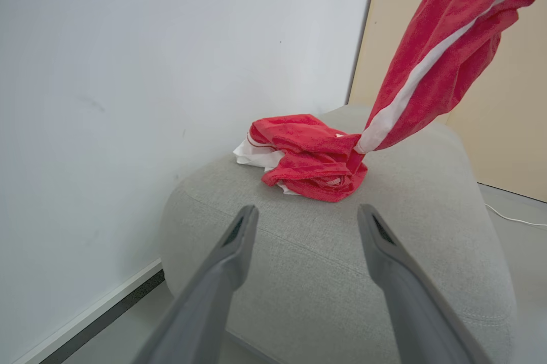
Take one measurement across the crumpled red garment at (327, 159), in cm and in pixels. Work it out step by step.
Actual size ≈ 18.3 cm
Edges: (264, 145), (367, 169)
Apparent size = √((367 - 264)² + (169 - 145)²) = 106 px
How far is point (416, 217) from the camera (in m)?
0.36
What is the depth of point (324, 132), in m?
0.37
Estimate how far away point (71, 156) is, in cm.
35.0
